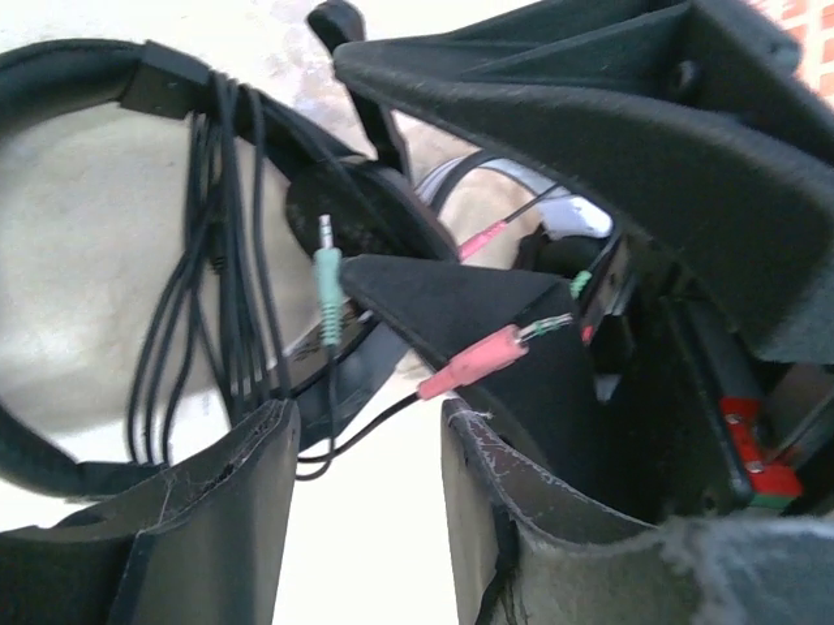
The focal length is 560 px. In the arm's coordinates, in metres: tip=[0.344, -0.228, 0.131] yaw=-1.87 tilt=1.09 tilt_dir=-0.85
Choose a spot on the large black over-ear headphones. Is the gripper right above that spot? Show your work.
Large black over-ear headphones: pixel (50, 78)
Where the gripper would land: (181, 384)
Error right in the image ≈ -0.056 m
Error up in the image ≈ 0.100 m
Image right, in the arm's axes = (cos(yaw), sin(yaw)) = (cos(-1.87), sin(-1.87)) = (-0.295, -0.956)
Image up, in the arm's axes = (-sin(yaw), cos(yaw)) = (0.956, -0.295)
Move = error right · image right + error up · image up = -0.056 · (-0.295, -0.956) + 0.100 · (0.956, -0.295) = (0.112, 0.024) m
New position = tip + move = (0.344, -0.228) + (0.112, 0.024) = (0.456, -0.204) m
Distance to move = √(0.112² + 0.024²) = 0.115 m
Lined up (within 0.02 m)? 0.115 ≥ 0.02, so no
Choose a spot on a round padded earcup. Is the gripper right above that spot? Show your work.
Round padded earcup: pixel (383, 222)
Where the gripper would land: (181, 384)
Error right in the image ≈ 0.050 m
Error up in the image ≈ 0.065 m
Image right, in the arm's axes = (cos(yaw), sin(yaw)) = (cos(-1.87), sin(-1.87)) = (-0.295, -0.956)
Image up, in the arm's axes = (-sin(yaw), cos(yaw)) = (0.956, -0.295)
Move = error right · image right + error up · image up = 0.050 · (-0.295, -0.956) + 0.065 · (0.956, -0.295) = (0.047, -0.067) m
New position = tip + move = (0.344, -0.228) + (0.047, -0.067) = (0.391, -0.295) m
Distance to move = √(0.047² + (-0.067)²) = 0.082 m
Lined up (within 0.02 m)? 0.082 ≥ 0.02, so no
